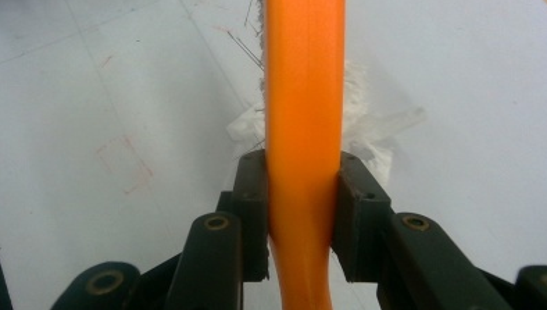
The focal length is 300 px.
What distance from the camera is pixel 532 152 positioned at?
0.239 metres

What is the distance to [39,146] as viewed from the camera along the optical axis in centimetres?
22.7

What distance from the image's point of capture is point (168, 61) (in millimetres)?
256

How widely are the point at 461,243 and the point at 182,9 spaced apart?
29.8cm

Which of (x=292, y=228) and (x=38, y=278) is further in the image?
(x=38, y=278)

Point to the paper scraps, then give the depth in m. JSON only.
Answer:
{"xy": [375, 135], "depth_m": 0.238}

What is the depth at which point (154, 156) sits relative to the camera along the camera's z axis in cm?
22.8

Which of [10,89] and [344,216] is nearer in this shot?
[344,216]

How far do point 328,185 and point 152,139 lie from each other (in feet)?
0.596

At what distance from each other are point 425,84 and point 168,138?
21.5cm

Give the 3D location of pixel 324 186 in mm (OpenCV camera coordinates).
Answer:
(15, 9, 89)

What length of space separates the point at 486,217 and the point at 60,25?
382 mm

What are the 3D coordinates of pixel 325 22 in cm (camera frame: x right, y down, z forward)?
(1.4, -3.5, 8.1)

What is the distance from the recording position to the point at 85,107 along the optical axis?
0.784 feet

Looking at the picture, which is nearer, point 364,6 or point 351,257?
point 351,257

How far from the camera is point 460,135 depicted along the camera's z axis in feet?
0.790

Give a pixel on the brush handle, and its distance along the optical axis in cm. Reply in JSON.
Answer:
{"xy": [303, 96], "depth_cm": 8.4}

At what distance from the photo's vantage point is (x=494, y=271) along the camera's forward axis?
20.9 centimetres

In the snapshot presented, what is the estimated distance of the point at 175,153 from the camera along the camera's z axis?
22.9cm
